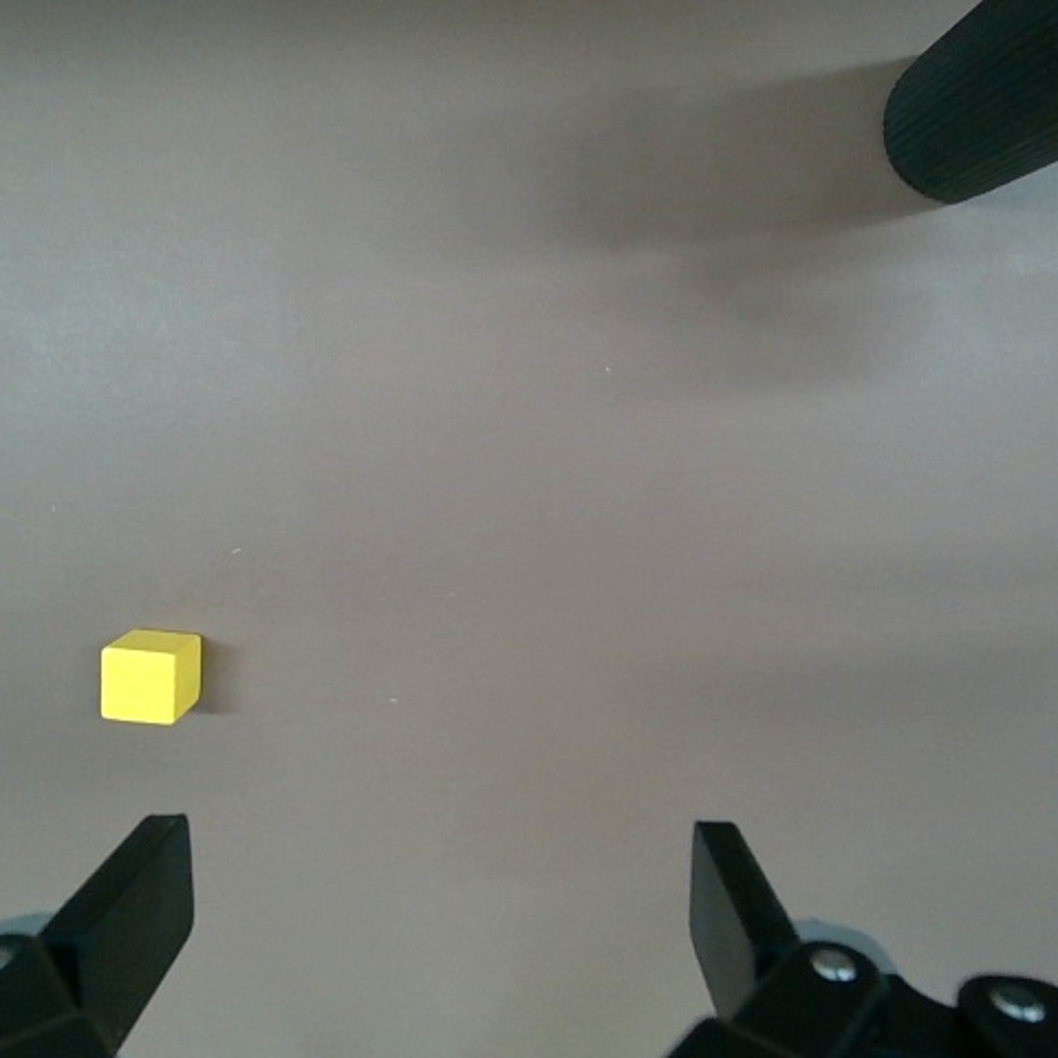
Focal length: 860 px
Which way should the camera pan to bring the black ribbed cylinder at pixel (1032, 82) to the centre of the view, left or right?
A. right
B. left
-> A. right
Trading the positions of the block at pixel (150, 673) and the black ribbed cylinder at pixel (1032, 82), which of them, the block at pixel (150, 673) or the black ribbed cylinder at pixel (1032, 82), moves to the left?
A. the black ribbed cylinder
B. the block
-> A. the black ribbed cylinder
